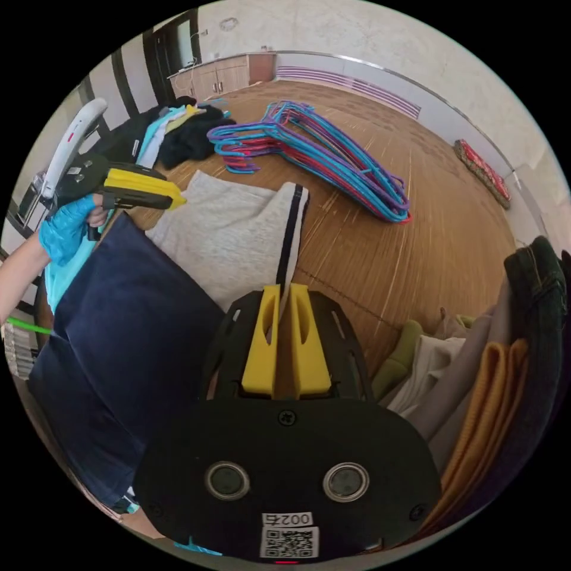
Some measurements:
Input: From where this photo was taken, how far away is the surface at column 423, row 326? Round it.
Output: The surface at column 423, row 326 sits about 21 cm away.
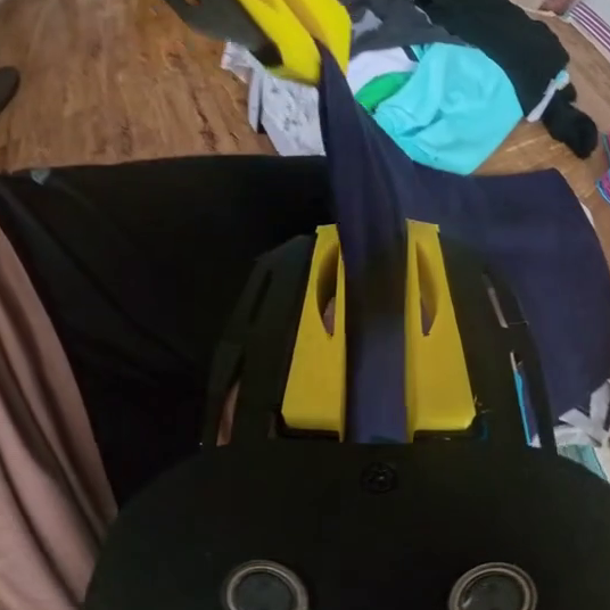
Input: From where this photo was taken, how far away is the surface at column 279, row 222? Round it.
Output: The surface at column 279, row 222 sits about 28 cm away.
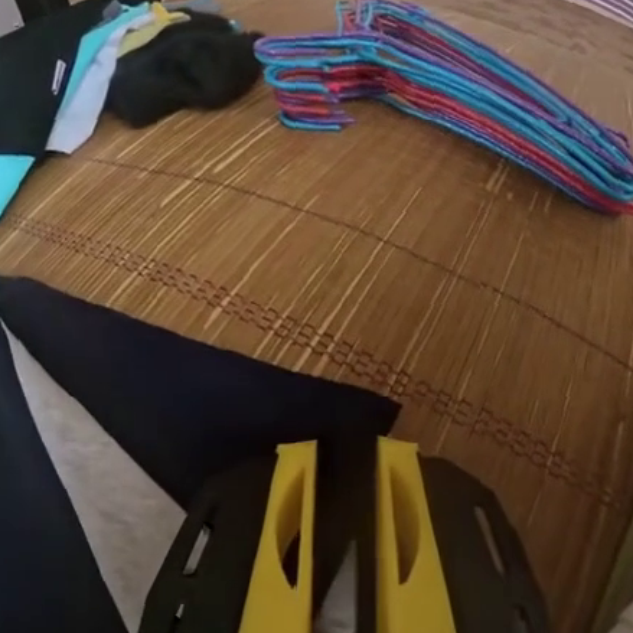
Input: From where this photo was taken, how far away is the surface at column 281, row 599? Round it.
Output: The surface at column 281, row 599 sits about 6 cm away.
